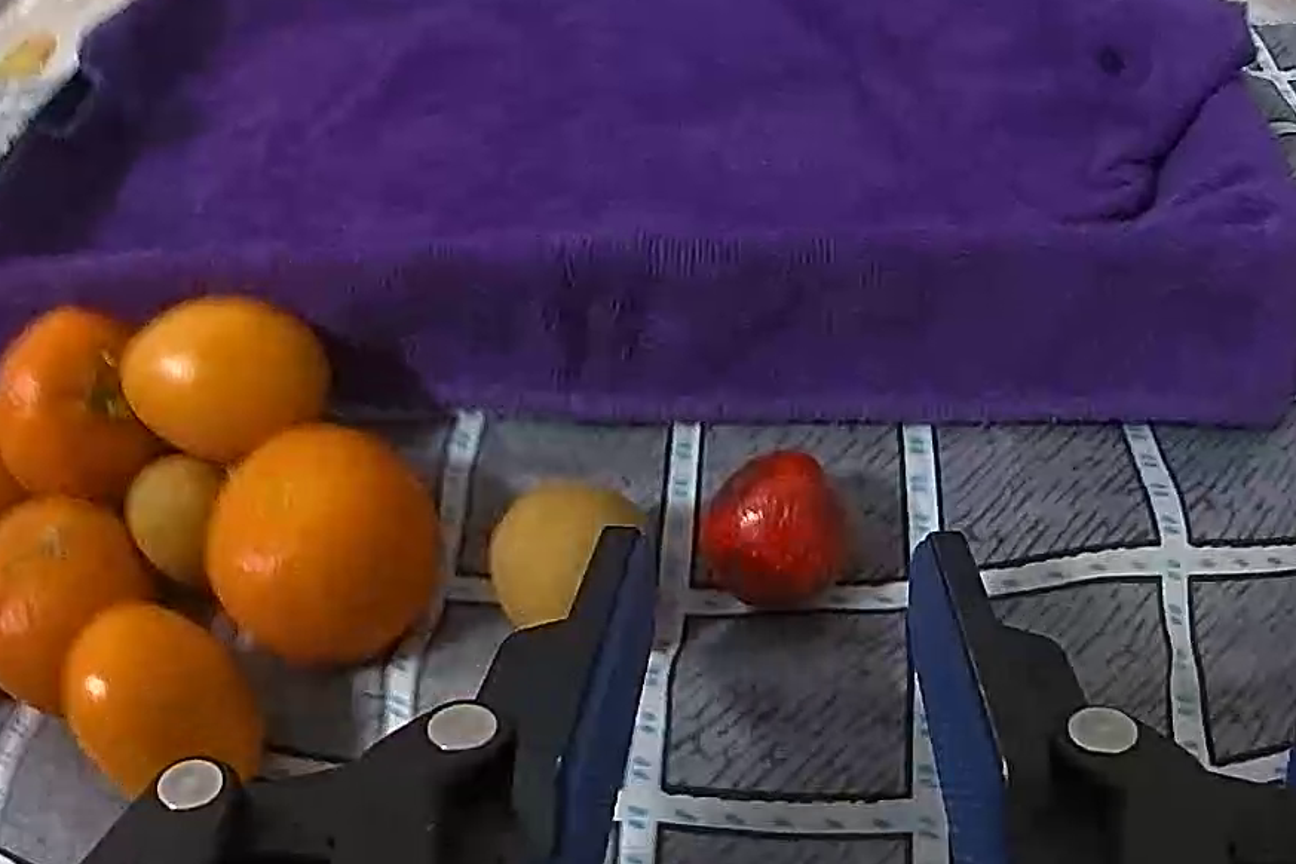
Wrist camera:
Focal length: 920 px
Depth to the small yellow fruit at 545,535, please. Depth: 13.1 cm.
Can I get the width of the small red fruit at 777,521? 2.3 cm wide.
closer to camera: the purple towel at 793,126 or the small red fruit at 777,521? The small red fruit is closest.
